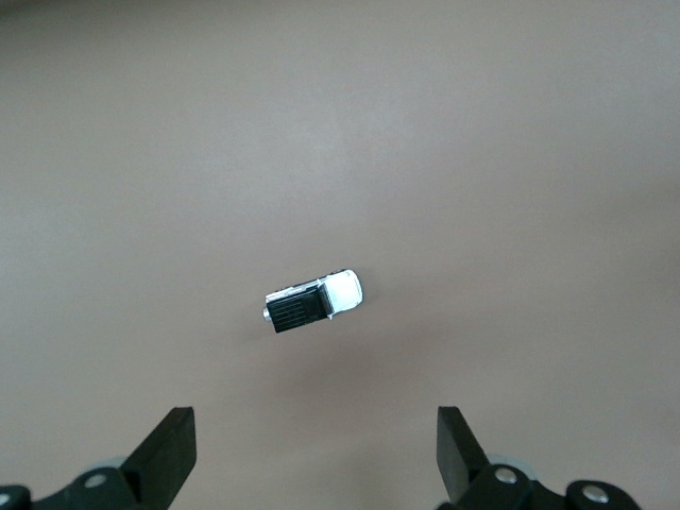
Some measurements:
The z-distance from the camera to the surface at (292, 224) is 558 mm.
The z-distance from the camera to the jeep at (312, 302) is 521 mm.
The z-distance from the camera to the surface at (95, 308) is 570 mm.
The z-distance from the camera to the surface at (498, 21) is 526 mm.
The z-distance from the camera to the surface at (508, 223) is 559 mm.
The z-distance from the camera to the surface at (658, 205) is 556 mm.
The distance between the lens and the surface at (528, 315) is 575 mm.
